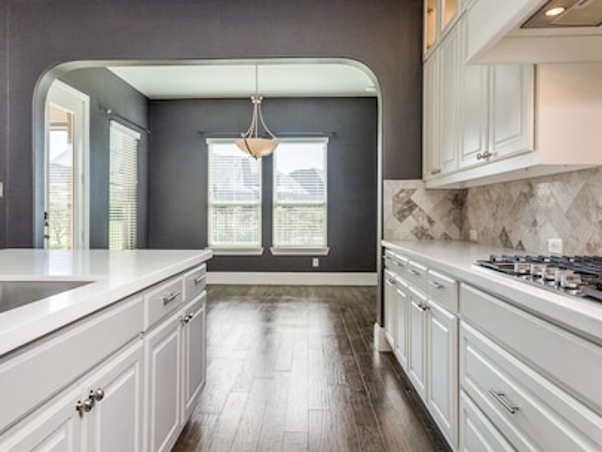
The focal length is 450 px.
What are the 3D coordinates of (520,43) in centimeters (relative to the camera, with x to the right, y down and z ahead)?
(85, -70, 175)

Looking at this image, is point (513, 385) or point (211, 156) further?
point (211, 156)

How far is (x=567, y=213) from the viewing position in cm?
225

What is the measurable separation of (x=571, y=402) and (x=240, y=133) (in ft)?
21.0

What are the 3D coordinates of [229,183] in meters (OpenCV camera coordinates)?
(-1.13, -0.67, 7.07)

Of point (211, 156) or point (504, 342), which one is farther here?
point (211, 156)

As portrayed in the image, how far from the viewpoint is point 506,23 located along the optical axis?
4.73 feet

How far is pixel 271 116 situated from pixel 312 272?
2.49 metres

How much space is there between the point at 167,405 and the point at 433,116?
2.66 metres

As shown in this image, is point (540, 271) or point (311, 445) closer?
point (540, 271)

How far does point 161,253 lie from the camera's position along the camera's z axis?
8.05ft

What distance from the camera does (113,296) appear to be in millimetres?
1323

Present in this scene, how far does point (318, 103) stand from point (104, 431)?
6.23 metres

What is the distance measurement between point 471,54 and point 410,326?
1603mm

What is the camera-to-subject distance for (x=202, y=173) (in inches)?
278

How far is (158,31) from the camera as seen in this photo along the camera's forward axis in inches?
144

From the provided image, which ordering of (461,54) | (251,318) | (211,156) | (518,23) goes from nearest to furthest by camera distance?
(518,23)
(461,54)
(251,318)
(211,156)

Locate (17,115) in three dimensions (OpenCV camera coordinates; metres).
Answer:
(-2.37, -0.92, 3.70)

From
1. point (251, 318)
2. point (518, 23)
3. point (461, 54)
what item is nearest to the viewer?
point (518, 23)

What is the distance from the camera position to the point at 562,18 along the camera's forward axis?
62.6 inches

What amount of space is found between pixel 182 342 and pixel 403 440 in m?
1.18

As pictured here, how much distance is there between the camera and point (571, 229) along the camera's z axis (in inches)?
87.2

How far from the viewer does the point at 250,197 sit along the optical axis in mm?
7048
